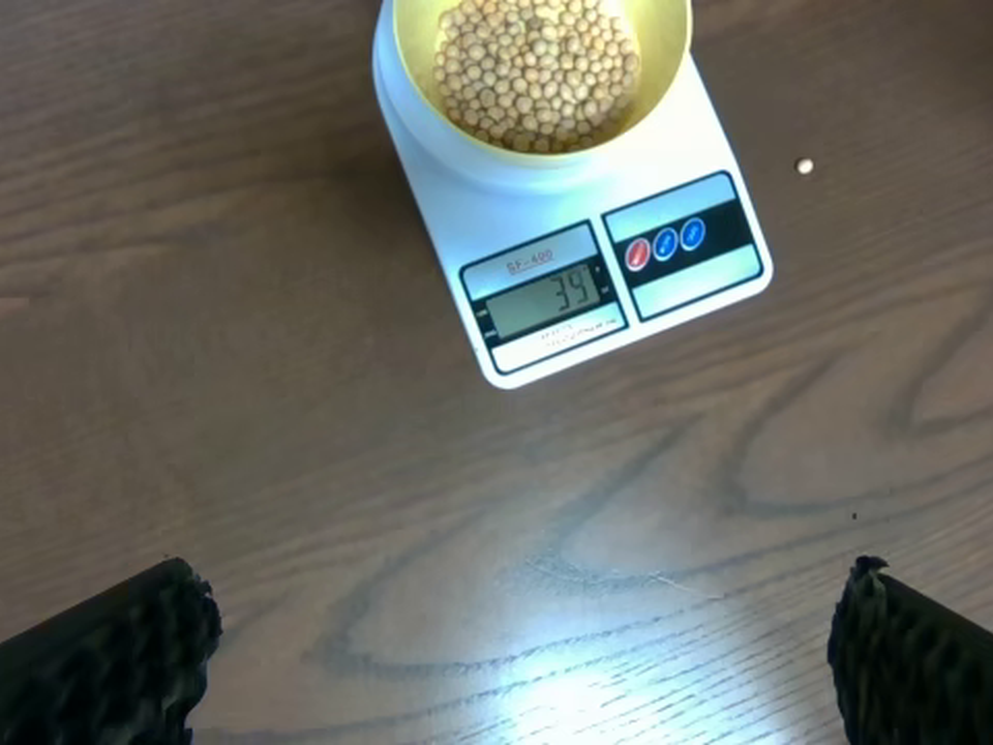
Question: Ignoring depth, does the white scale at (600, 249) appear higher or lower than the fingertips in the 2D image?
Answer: higher

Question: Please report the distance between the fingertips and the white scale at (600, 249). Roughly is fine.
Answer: 247 mm

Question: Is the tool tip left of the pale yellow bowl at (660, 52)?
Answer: yep

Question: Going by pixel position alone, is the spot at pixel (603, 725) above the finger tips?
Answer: nope

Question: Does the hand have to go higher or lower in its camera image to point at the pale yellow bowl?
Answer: up

